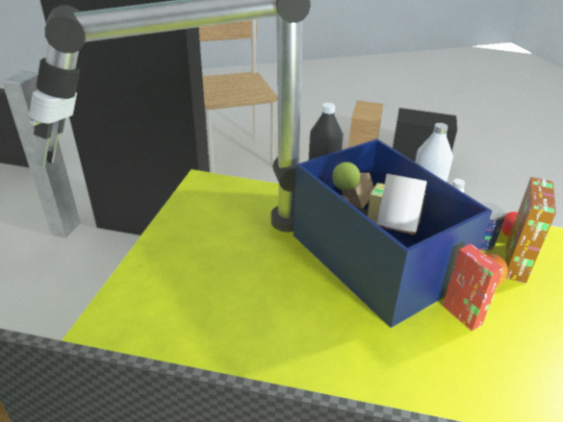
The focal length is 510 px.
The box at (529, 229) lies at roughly 1136 mm from the camera.
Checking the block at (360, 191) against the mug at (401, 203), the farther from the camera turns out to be the block.
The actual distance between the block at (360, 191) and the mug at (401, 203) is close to 206 mm.
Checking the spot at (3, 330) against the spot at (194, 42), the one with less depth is the spot at (3, 330).
